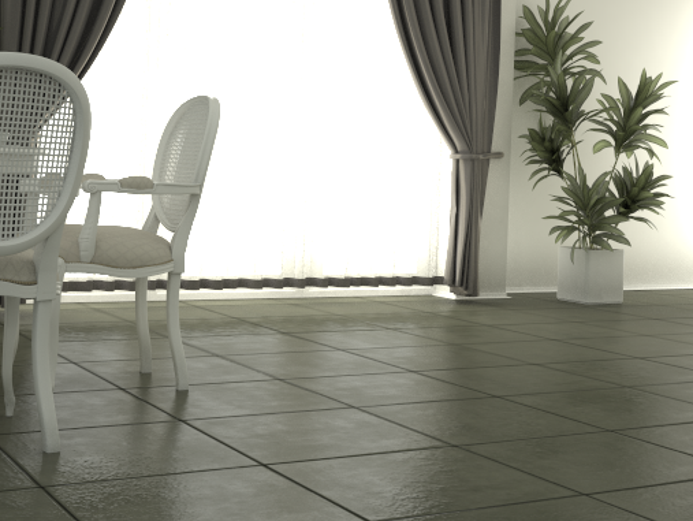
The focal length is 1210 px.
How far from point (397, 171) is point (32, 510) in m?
4.97

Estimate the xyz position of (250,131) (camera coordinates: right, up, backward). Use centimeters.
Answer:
(-56, 76, -711)

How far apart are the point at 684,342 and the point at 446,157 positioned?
7.47 feet

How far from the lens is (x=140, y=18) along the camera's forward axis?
276 inches

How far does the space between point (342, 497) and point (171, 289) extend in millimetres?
1545

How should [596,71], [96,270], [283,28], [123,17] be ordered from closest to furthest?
[96,270] → [123,17] → [283,28] → [596,71]

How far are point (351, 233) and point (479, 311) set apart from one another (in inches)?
35.7

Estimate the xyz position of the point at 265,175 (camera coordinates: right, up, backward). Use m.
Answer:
(-0.47, 0.50, -7.08)

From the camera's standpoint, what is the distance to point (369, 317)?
669 centimetres

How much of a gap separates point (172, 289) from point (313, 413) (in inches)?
28.5

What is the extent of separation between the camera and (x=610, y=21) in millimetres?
8739

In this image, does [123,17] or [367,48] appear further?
[367,48]

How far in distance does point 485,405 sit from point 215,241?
3.10m

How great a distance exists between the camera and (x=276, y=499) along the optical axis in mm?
2933

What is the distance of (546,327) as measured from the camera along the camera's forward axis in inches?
256

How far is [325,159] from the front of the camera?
7.31 m

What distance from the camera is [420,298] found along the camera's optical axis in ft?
25.7

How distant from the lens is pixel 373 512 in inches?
112

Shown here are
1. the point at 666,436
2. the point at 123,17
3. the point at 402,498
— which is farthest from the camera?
the point at 123,17

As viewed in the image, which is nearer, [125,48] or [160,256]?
[160,256]

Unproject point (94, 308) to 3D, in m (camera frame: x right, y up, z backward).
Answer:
(-1.38, -0.26, -6.74)

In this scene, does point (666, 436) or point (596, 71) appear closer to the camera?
point (666, 436)

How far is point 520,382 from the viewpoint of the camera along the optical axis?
4.72 m
